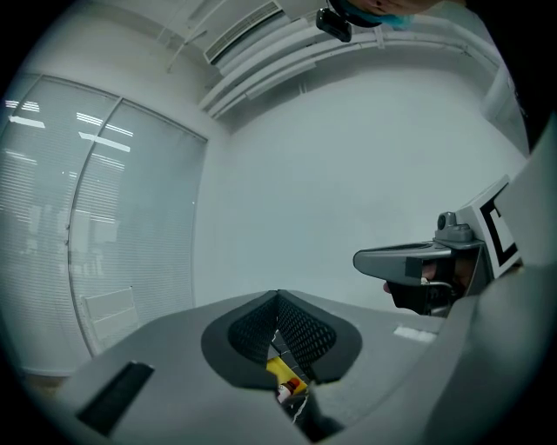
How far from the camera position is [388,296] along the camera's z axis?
543 mm

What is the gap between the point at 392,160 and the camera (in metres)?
0.61

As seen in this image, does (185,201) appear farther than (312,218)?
Yes

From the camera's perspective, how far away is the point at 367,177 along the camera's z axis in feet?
2.27

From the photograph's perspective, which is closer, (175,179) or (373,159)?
(373,159)

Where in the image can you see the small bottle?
(288, 389)

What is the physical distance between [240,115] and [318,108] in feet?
4.13

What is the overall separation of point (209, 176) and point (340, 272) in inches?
61.37

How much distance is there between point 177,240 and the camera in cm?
104.4

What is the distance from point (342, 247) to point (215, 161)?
63.21 inches

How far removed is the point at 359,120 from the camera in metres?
0.73

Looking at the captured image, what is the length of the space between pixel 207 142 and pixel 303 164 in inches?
48.06

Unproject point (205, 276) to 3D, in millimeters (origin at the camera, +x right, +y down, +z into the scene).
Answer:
(-775, 574, 1232)

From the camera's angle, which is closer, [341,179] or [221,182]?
[341,179]

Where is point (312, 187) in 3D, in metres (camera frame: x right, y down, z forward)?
(0.229, -0.248, 0.877)

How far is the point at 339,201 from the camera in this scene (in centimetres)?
76.8

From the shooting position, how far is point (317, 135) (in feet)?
2.96

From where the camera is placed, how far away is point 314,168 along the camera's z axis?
2.896 ft
